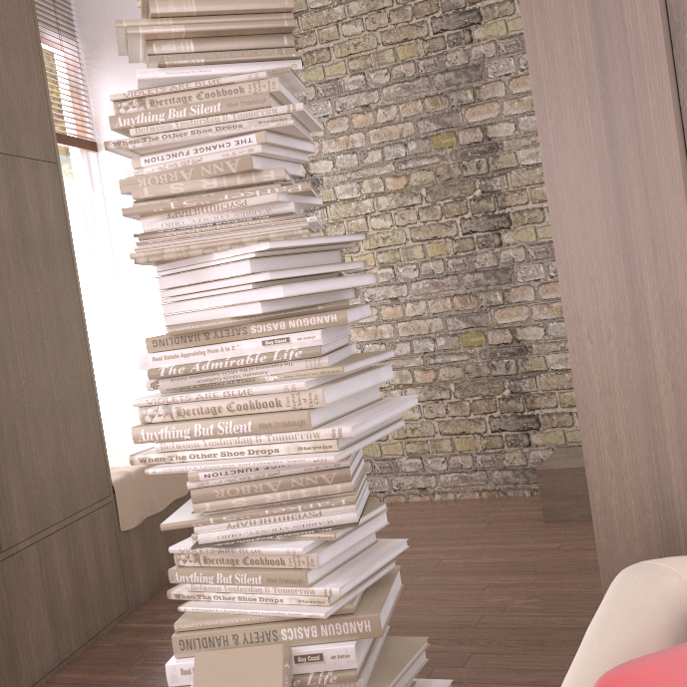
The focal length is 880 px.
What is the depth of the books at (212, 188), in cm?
234.1
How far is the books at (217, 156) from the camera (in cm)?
234.8
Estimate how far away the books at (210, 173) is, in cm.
235.1
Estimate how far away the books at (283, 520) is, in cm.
232.5
